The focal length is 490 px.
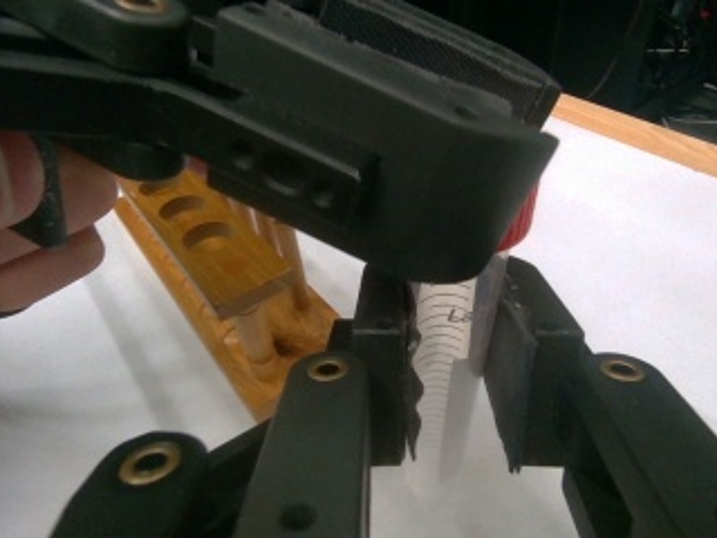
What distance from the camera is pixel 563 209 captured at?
357 mm

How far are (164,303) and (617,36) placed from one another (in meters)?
1.470

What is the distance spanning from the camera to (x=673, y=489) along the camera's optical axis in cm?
5.5

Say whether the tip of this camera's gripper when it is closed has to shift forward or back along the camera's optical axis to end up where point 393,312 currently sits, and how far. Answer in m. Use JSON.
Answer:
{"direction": "back", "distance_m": 0.019}

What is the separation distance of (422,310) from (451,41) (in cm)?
4.9

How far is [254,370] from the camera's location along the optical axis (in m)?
0.249

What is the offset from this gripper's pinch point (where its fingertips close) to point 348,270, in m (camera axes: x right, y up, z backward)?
(-0.024, 0.008, -0.217)

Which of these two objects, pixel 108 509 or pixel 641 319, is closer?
pixel 108 509

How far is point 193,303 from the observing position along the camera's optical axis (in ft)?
0.990

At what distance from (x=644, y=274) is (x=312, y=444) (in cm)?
30.0

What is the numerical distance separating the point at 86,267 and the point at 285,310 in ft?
0.540

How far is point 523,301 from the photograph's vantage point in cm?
9.4

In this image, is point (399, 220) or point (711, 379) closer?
point (399, 220)

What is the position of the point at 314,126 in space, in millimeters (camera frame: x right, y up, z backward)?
(-4, 14, -47)

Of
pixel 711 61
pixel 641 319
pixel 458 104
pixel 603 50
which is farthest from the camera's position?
pixel 711 61

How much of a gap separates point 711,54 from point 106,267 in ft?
7.030

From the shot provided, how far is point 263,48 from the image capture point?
0.046m

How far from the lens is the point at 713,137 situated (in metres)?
1.568

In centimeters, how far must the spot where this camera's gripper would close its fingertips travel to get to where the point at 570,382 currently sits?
3.6

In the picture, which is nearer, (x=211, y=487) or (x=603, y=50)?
(x=211, y=487)

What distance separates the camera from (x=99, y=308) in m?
0.323

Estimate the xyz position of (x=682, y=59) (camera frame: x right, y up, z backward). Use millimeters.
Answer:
(1136, 736, -1608)

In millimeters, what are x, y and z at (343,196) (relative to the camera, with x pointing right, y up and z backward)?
(-1, 7, -45)

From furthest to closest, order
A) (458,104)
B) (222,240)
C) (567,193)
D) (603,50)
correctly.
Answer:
(603,50), (567,193), (222,240), (458,104)

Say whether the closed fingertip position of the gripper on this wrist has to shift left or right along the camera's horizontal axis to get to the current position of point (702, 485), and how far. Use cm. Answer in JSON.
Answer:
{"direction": "right", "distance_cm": 2.4}

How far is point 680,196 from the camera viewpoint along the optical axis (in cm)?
35.5

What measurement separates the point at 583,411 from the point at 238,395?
207 mm
